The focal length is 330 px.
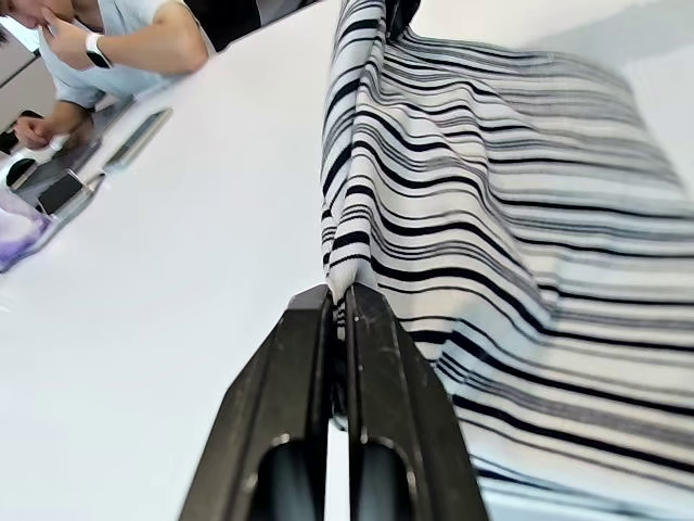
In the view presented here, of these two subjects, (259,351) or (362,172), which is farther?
(362,172)

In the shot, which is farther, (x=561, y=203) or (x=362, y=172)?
(x=561, y=203)

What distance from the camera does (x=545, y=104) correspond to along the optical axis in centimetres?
20.2

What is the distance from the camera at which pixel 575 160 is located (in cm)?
17.4

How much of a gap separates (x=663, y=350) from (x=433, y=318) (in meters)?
0.089

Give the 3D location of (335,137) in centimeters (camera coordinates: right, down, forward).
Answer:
(-0.6, -5.3, 12.4)

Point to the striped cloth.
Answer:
(488, 238)

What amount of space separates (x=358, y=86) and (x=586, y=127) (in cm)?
14.0

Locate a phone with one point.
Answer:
[136, 138]

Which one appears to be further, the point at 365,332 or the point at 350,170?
the point at 350,170

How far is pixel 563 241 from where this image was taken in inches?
5.97

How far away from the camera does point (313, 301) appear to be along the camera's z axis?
0.265ft

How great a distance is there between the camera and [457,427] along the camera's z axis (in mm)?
56

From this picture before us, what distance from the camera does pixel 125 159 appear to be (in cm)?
59.5

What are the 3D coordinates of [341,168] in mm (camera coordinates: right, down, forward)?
(-3, -39, 116)

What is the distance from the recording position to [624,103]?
18.9 centimetres

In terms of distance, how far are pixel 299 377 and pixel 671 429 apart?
0.133 meters

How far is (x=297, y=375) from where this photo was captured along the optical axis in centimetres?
6.1

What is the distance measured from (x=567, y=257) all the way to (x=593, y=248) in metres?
0.013
